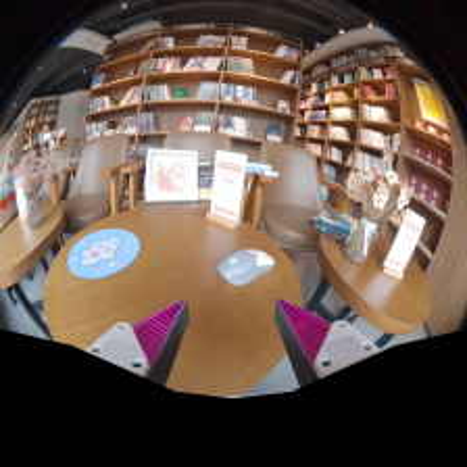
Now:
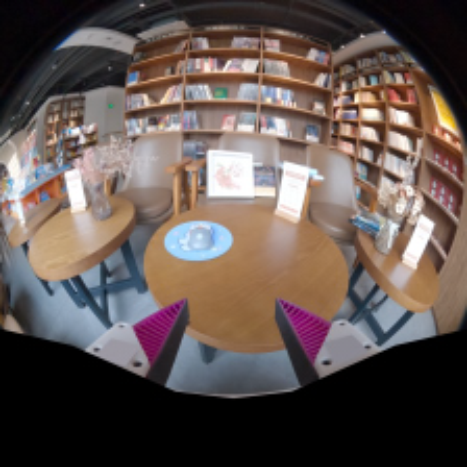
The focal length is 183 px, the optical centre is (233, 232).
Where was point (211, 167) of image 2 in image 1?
[150, 168]
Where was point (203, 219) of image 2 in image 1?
[117, 227]
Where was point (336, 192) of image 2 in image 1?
[297, 193]
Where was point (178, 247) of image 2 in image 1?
[78, 260]
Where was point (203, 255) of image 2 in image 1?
[97, 272]
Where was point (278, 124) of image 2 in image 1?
[237, 123]
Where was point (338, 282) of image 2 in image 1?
hidden
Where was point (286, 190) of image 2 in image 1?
[220, 187]
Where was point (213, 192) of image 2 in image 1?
[151, 196]
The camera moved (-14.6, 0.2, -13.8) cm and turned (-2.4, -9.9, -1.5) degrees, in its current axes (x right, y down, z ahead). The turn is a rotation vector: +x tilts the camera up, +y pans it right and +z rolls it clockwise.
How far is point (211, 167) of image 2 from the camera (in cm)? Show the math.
In image 1: (150, 168)
Lens distortion: too large to triangulate
Depth ≈ 103.0 cm
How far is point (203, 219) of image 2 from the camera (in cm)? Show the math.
In image 1: (117, 227)
Lens distortion: too large to triangulate
Depth ≈ 63.8 cm
